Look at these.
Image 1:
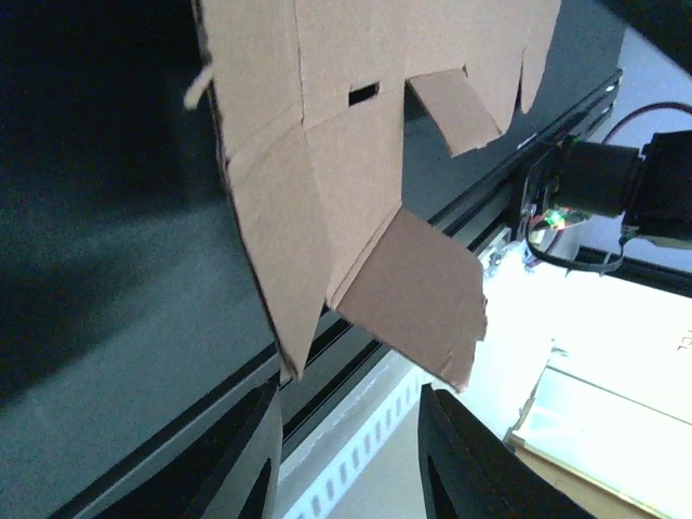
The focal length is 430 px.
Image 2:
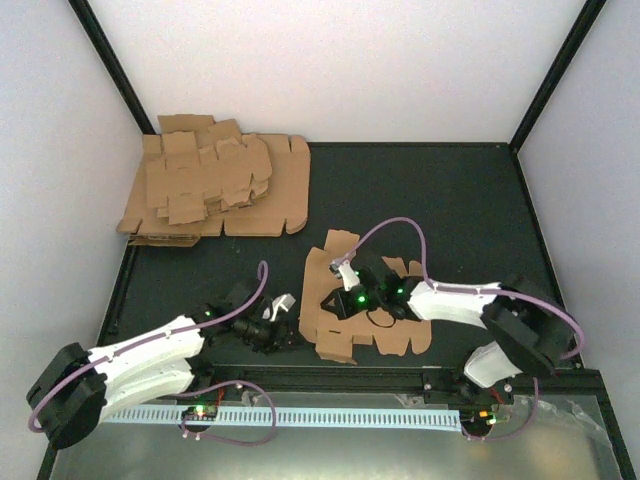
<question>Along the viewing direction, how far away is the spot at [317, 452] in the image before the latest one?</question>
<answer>About 20.6 cm</answer>
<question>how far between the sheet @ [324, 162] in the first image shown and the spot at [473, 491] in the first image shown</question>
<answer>About 9.0 cm</answer>
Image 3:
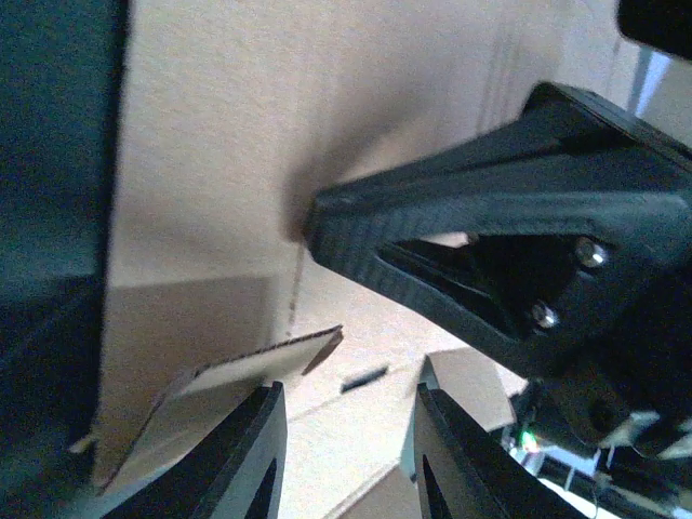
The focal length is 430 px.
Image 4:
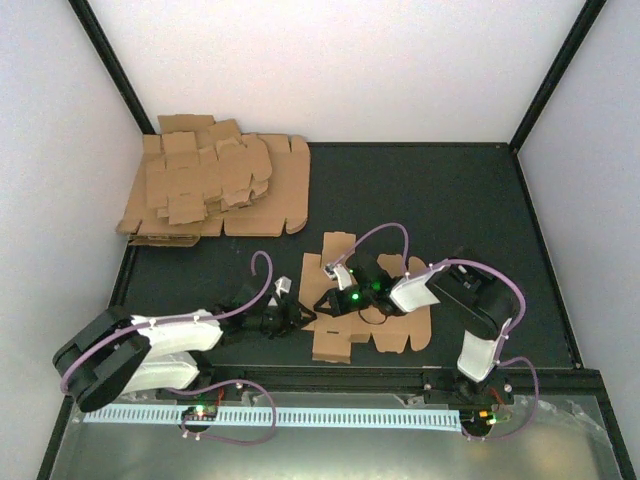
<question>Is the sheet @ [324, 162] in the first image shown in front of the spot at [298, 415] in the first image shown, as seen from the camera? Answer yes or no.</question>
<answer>Yes</answer>
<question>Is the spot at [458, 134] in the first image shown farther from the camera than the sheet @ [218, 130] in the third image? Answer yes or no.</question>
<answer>Yes</answer>
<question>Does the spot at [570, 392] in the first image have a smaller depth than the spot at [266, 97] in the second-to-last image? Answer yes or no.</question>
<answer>No</answer>
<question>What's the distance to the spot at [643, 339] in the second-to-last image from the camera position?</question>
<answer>About 10.5 cm</answer>
